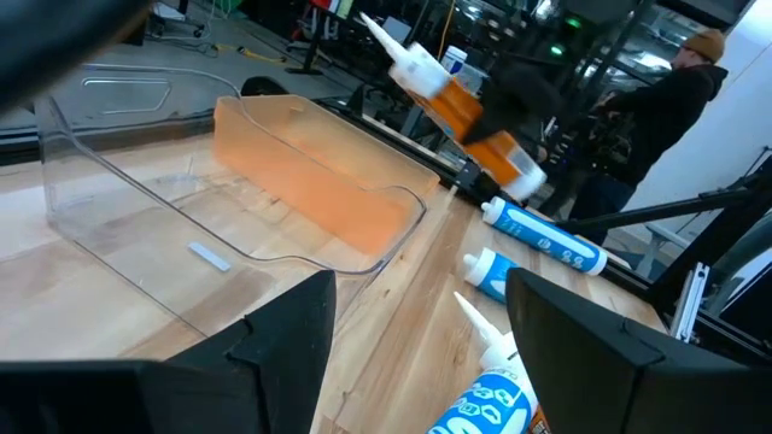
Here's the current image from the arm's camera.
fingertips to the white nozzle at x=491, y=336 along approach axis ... 19.7 cm
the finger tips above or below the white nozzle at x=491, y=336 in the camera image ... above
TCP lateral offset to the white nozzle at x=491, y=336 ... 8.1 cm to the right
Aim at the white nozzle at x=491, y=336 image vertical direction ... down
